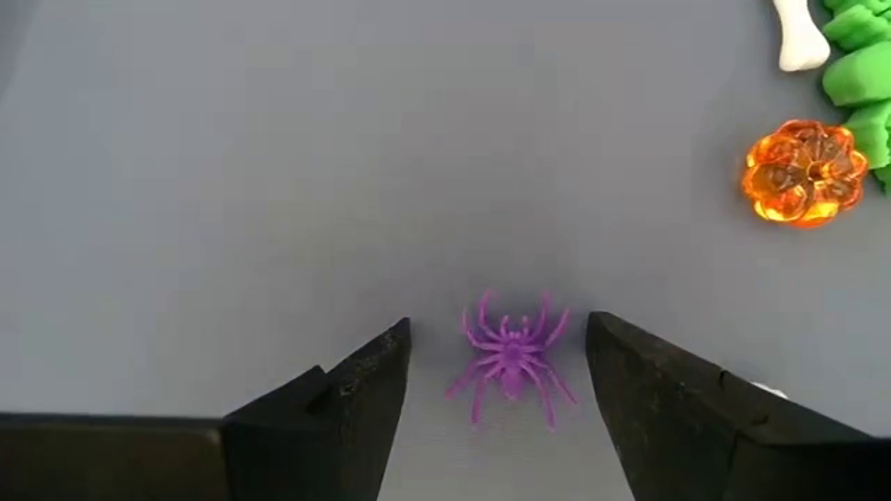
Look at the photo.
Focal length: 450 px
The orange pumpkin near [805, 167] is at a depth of 9.7cm.
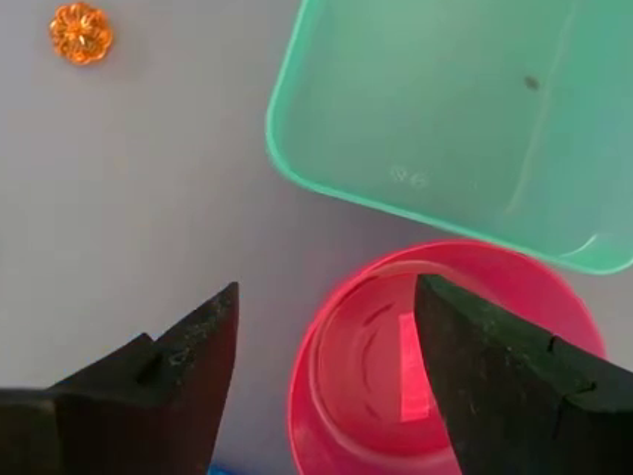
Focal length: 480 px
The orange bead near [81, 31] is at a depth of 19.0cm.
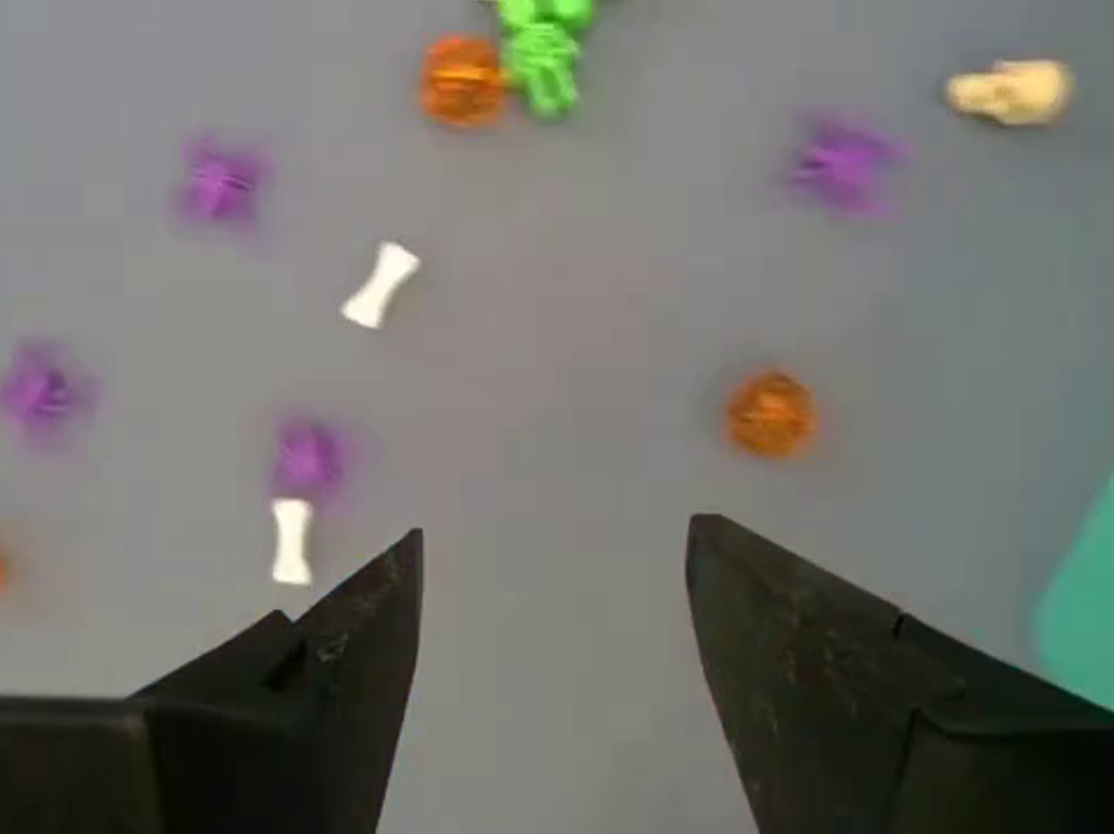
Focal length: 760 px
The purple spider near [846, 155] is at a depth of 20.3cm.
